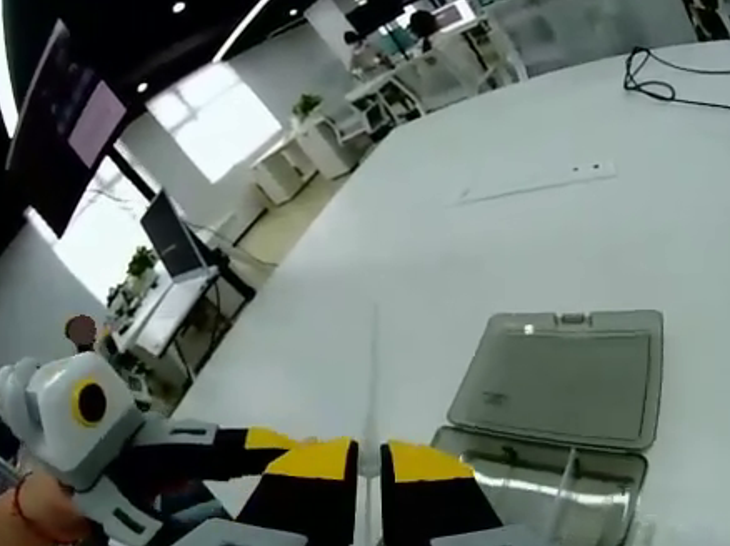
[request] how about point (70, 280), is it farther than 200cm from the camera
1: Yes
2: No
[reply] 1: Yes
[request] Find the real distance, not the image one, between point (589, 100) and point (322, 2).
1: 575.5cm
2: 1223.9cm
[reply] 1: 575.5cm
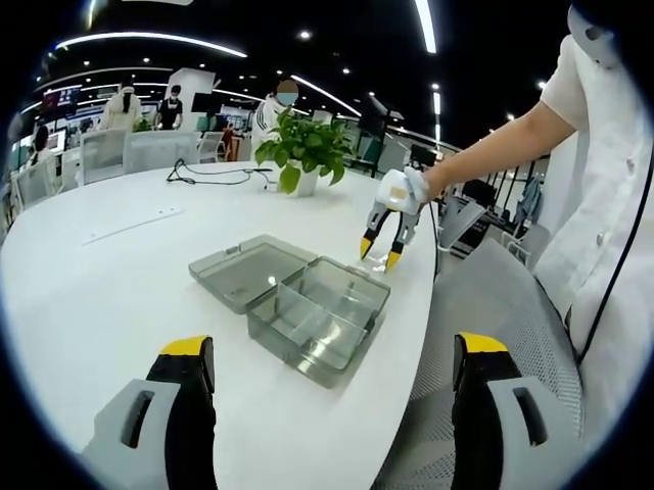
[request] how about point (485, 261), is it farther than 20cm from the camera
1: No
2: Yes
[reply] 2: Yes
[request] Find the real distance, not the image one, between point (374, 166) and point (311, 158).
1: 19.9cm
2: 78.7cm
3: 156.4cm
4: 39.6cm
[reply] 3: 156.4cm
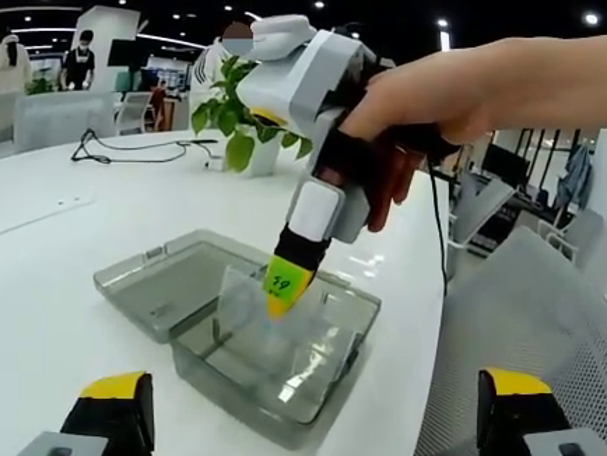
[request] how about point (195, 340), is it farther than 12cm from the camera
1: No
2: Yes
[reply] 2: Yes
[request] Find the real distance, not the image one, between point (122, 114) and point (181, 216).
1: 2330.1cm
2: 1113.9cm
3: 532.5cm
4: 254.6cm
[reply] 4: 254.6cm
